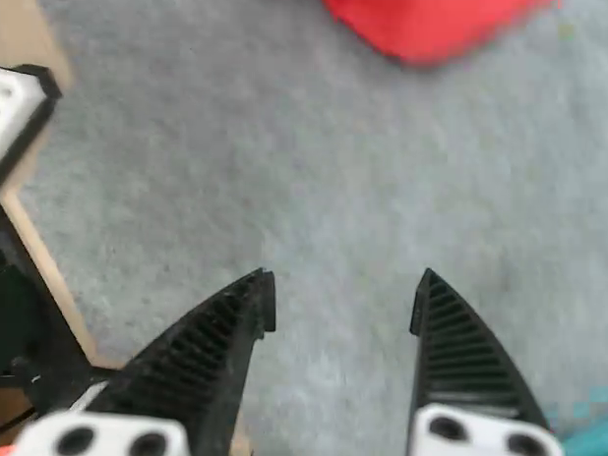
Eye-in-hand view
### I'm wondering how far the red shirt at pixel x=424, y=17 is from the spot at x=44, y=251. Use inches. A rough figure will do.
8 inches

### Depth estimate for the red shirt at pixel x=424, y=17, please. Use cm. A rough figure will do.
18 centimetres

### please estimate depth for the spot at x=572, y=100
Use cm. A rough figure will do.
20 centimetres

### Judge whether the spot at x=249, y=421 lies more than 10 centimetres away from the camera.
yes

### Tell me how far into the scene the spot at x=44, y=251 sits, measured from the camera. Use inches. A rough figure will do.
8 inches

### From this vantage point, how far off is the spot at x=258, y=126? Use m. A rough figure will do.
0.20 metres

